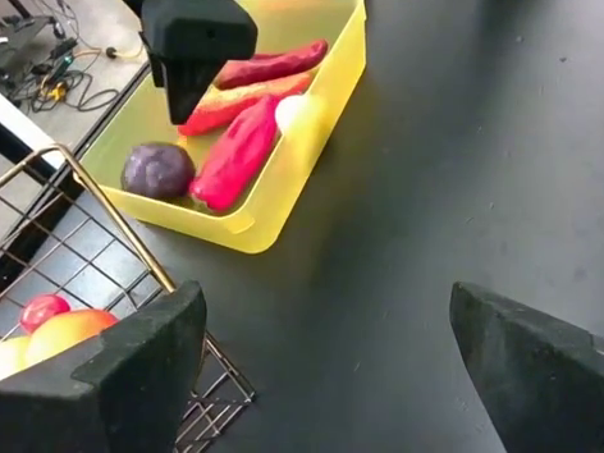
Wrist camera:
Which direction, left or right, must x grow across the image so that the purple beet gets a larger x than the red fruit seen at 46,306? Right
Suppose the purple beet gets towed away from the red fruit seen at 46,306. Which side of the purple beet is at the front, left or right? Right
